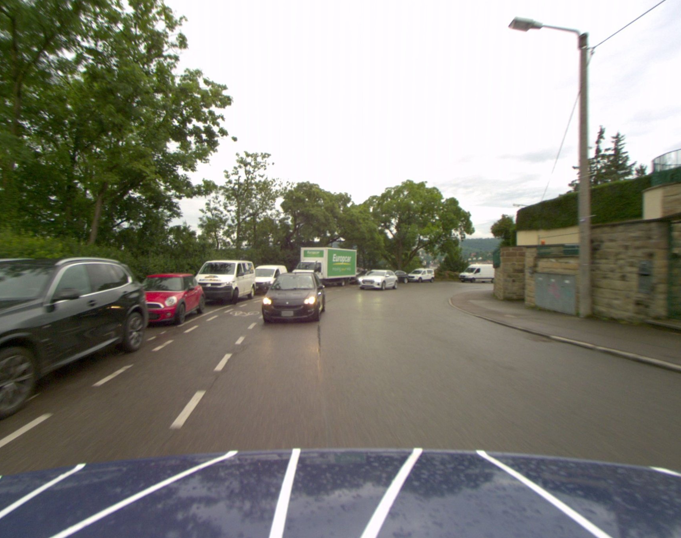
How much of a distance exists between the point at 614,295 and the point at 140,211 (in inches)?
684

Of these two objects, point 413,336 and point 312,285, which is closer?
point 413,336

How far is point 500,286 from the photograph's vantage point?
20.8 metres

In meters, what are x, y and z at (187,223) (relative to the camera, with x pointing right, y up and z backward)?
(-9.45, 2.80, -20.99)

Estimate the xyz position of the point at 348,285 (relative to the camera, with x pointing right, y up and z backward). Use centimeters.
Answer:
(45, -154, -3406)

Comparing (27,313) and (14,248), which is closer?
(27,313)

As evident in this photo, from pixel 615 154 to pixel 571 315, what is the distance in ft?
97.2

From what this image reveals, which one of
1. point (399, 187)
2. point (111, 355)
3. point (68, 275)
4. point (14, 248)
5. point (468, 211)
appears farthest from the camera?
point (468, 211)

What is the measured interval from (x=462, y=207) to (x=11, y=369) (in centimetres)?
5025

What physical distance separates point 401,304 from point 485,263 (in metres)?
39.7

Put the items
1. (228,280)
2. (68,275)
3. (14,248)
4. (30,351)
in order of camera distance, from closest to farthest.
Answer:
1. (30,351)
2. (68,275)
3. (14,248)
4. (228,280)

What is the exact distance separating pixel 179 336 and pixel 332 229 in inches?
925

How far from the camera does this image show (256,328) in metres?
10.1

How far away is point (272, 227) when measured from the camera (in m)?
30.8

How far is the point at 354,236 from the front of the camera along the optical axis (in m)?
39.1

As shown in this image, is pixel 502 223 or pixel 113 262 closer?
pixel 113 262

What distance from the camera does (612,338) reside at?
8892 mm

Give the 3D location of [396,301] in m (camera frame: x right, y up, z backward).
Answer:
(2.86, -1.74, -19.71)

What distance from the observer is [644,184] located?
16.3 meters

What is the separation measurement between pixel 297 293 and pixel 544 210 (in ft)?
63.0

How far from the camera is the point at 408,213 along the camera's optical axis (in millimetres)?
48840

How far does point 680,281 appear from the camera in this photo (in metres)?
9.36

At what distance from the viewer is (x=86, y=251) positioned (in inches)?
471
